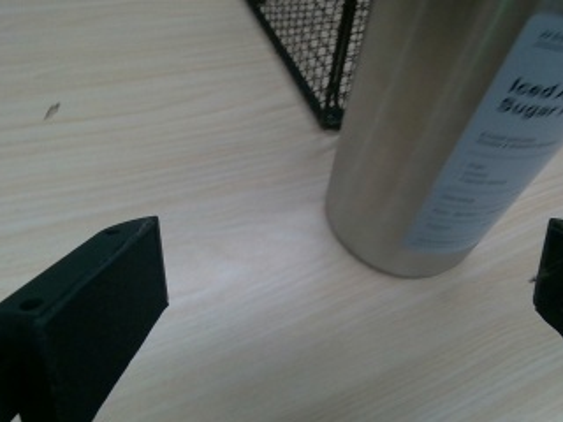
camera to the tumbler near [435, 132] longer than camera to point [328, 162]?
no
Could you tell me how far apart point [410, 345] and the tumbler near [435, 132] really are? In centimetres, please. A rough figure will do. Answer in a sentence.
A string stretched from point [410, 345] to the tumbler near [435, 132] would measure 10 cm.
point [254, 118] vs point [410, 345], which is further away
Answer in a sentence.
Given point [254, 118] and point [410, 345], the farther one from the lens is point [254, 118].
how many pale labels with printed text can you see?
there is one label.
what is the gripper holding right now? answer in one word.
nothing
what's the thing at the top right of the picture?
it's a metallic, cylinder-shaped container with a printed label on it.
